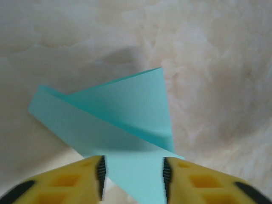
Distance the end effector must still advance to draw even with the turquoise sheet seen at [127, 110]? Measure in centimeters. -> 2.7 cm
